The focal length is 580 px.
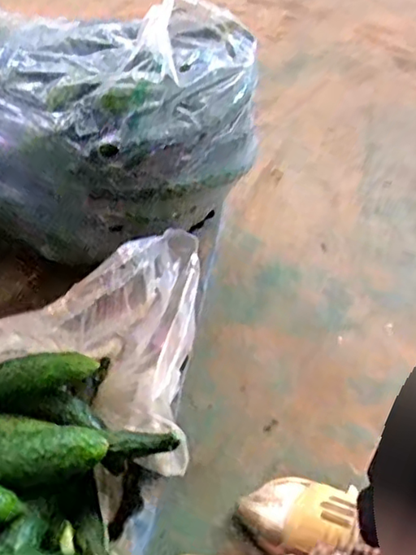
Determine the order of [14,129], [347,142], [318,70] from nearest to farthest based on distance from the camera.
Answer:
[14,129], [318,70], [347,142]

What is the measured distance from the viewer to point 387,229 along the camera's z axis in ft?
3.730

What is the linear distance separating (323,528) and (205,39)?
58.2 centimetres

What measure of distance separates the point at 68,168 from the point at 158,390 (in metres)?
0.268

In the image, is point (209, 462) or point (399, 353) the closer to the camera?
point (209, 462)

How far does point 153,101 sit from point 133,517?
429 mm

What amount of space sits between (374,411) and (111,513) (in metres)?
0.430

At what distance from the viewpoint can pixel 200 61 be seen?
654 mm

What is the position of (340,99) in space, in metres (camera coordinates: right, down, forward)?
(0.320, -0.432, 1.434)

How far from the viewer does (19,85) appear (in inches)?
25.62

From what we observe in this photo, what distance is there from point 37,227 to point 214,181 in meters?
0.228

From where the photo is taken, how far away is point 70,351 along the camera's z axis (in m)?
0.623

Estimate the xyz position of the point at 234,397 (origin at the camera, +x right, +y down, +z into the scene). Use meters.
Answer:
(0.037, 0.171, 0.840)

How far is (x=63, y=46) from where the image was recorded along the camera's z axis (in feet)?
2.242

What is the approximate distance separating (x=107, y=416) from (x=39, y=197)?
267 mm

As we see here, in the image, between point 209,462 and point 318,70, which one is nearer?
point 209,462

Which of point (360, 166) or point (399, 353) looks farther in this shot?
point (360, 166)

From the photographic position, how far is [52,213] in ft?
2.252

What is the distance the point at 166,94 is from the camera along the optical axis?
0.621 m

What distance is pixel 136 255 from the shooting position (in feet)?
2.068

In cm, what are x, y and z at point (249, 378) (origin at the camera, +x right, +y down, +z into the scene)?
(6.0, 14.7, 86.4)

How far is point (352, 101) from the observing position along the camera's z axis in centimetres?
143.7

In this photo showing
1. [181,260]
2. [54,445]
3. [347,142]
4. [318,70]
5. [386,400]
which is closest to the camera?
[54,445]
